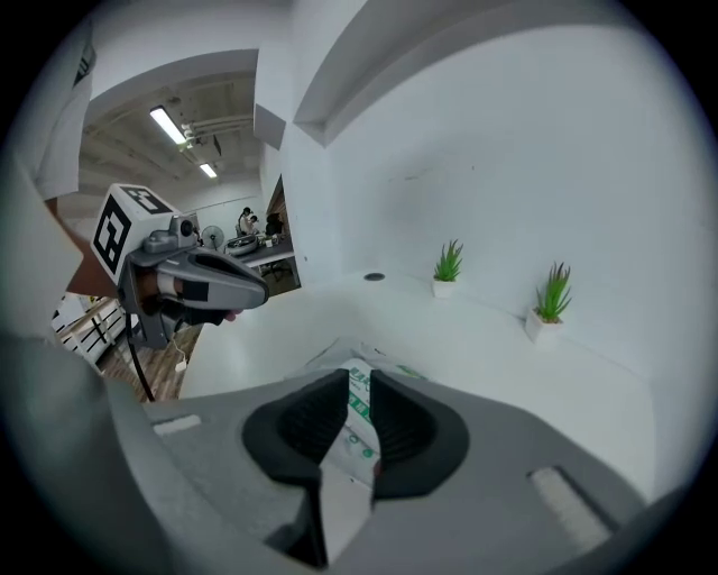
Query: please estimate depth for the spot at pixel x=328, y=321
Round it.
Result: 14 in
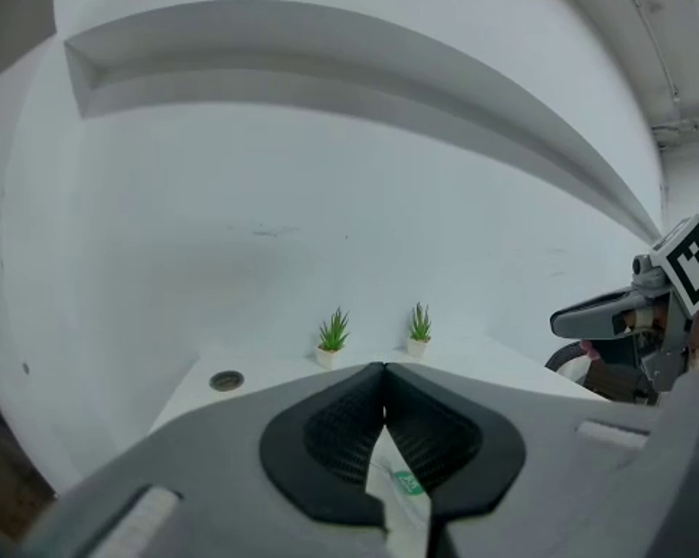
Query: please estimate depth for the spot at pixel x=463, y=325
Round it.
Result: 24 in
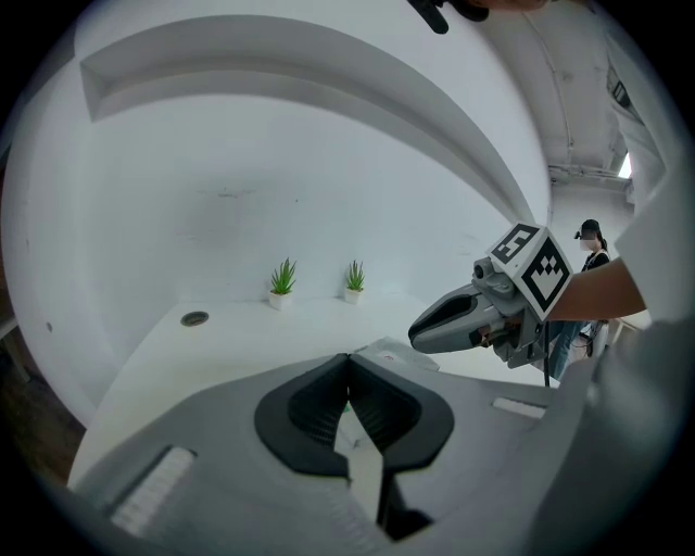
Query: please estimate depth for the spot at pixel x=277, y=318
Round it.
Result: 15 in
